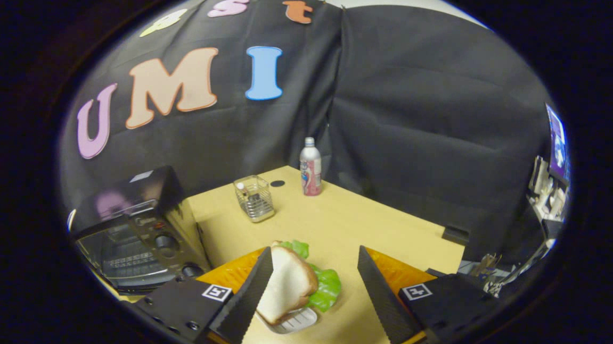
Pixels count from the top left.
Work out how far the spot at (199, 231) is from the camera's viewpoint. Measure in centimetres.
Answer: 40.1 cm
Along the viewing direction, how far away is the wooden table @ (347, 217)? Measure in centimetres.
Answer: 44.6 cm
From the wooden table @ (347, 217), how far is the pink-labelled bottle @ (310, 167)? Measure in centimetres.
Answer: 19.7 cm
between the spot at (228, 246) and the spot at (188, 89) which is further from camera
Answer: the spot at (188, 89)
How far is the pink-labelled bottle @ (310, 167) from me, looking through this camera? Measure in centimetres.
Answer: 52.1 cm
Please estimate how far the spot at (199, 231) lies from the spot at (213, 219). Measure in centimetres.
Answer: 6.8 cm
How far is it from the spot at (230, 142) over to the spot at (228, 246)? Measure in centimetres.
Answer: 49.3 cm
